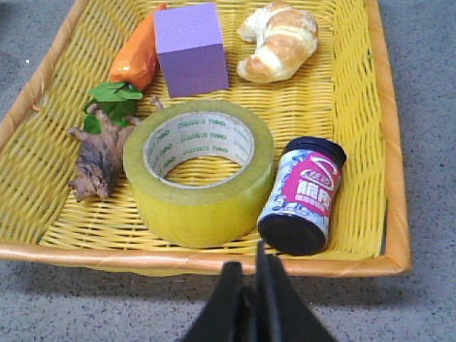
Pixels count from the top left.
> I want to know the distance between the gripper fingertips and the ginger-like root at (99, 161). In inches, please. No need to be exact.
11 in.
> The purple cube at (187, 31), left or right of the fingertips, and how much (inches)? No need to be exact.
2 in to the left.
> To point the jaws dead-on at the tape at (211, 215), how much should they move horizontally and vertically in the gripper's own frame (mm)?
27 mm to the left, 74 mm down.
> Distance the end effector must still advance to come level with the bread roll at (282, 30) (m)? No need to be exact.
0.37 m.
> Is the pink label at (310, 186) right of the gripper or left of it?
Right.
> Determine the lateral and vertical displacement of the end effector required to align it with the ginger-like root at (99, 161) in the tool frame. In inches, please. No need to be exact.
5 in to the left, 2 in down.
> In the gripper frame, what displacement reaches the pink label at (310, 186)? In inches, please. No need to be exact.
2 in to the right, 2 in down, 8 in forward.
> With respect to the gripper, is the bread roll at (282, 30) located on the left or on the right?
Right.
